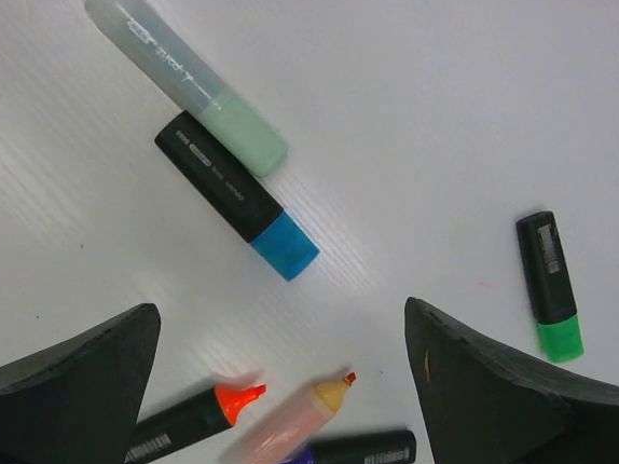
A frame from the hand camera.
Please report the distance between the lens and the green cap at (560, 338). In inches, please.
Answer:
11.2 in
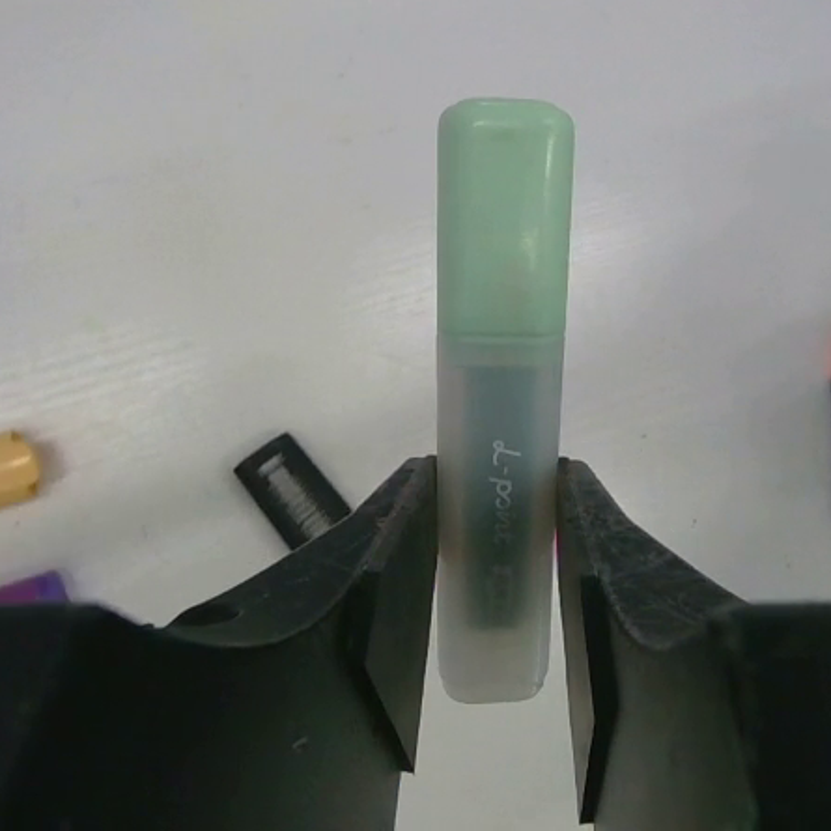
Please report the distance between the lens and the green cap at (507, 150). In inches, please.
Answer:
4.6 in
